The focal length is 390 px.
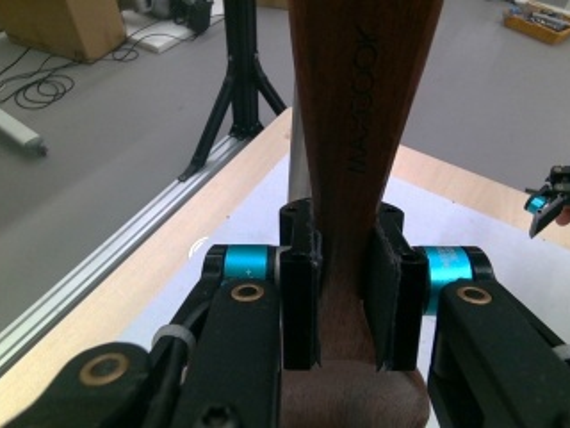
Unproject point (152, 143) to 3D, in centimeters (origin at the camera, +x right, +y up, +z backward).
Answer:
(-53.2, 28.3, -157.4)

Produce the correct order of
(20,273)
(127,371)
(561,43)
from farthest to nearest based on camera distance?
(561,43) → (20,273) → (127,371)

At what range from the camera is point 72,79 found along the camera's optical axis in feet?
6.070

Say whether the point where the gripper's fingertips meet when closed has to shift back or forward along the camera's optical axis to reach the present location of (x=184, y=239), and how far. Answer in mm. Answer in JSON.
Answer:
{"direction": "forward", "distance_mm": 390}

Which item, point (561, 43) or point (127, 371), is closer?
point (127, 371)

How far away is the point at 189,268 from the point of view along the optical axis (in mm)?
461

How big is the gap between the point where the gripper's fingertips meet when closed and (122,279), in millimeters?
410

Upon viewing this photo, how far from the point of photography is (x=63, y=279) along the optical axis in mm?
1157

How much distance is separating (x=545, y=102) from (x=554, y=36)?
72.8 centimetres

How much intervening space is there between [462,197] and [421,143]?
3.709 feet

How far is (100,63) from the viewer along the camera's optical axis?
1943 millimetres

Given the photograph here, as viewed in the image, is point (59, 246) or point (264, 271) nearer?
point (264, 271)

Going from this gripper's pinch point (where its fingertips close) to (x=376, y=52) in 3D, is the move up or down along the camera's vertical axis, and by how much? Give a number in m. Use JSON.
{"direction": "up", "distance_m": 0.033}

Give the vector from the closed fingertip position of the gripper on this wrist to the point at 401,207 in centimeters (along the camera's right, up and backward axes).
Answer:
(15.0, 1.6, -42.6)

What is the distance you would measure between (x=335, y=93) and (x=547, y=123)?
2117mm

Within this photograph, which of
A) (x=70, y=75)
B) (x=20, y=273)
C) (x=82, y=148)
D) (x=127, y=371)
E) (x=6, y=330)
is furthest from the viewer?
(x=70, y=75)

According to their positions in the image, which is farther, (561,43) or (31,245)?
(561,43)

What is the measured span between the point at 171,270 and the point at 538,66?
2439mm

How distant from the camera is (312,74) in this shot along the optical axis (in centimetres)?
6.4

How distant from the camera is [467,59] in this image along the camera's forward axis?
6.965 ft

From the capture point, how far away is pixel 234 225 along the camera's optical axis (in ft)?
1.663

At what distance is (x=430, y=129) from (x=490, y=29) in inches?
49.68

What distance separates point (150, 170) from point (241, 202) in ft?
3.396

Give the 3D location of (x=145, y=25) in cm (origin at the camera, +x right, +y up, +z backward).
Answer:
(-76.2, 102.7, -213.3)

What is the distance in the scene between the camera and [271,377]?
50mm

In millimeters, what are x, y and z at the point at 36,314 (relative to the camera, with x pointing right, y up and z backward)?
(-681, -276, -1083)

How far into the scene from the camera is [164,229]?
516 millimetres
